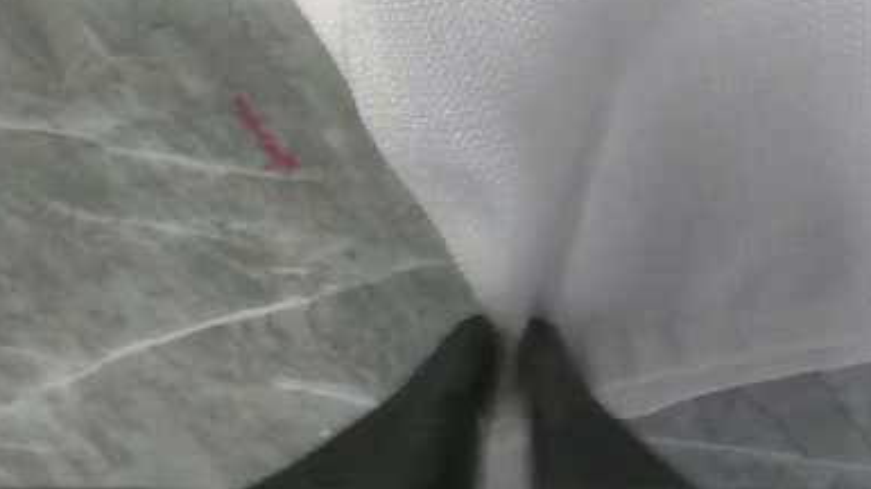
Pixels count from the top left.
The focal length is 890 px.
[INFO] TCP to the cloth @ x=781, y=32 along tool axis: 15 millimetres.
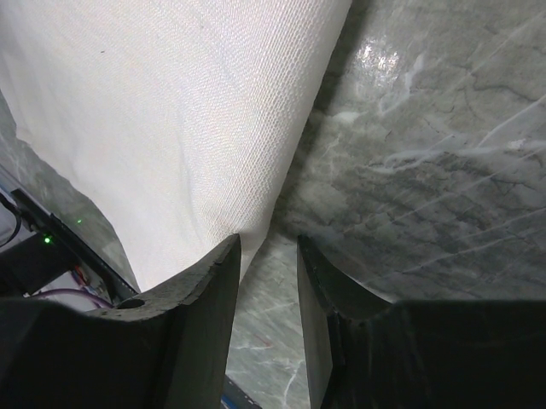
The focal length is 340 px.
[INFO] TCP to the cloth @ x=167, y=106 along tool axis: 48 millimetres.
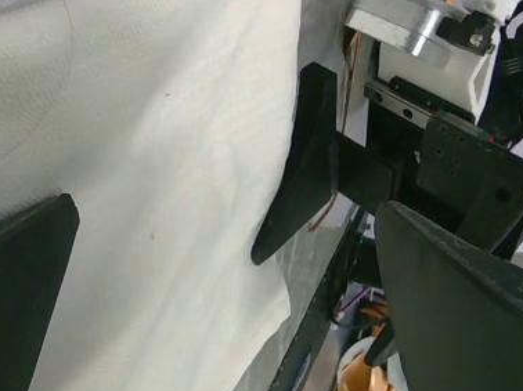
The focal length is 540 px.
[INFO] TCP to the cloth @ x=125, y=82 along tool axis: 38 millimetres.
